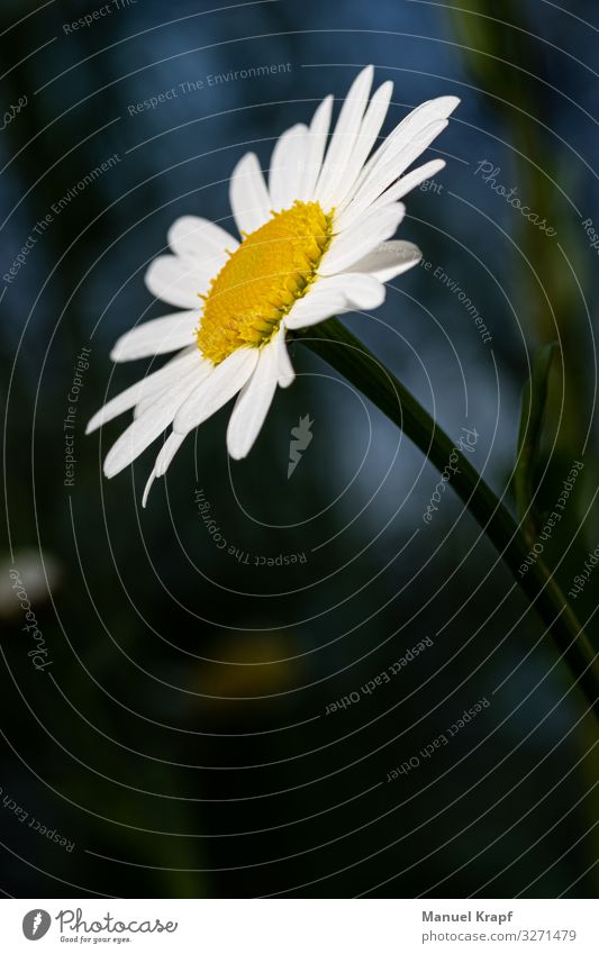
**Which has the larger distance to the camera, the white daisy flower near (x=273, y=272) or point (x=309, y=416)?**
point (x=309, y=416)

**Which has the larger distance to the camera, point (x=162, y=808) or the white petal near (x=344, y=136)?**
point (x=162, y=808)

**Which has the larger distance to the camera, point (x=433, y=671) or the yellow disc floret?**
point (x=433, y=671)

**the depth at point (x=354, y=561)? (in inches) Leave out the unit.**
6.7

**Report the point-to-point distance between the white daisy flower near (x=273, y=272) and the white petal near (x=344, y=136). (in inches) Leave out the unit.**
0.6

